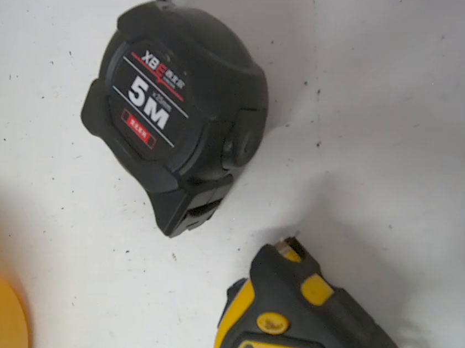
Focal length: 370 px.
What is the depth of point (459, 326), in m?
0.127
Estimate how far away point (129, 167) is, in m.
0.146
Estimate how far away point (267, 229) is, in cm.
16.0
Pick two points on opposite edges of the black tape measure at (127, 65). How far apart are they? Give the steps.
Real size: about 5.7 cm
Edges: (87, 94), (204, 12)
Apparent size = sqrt((204 - 87)^2 + (94 - 12)^2) = 143 px
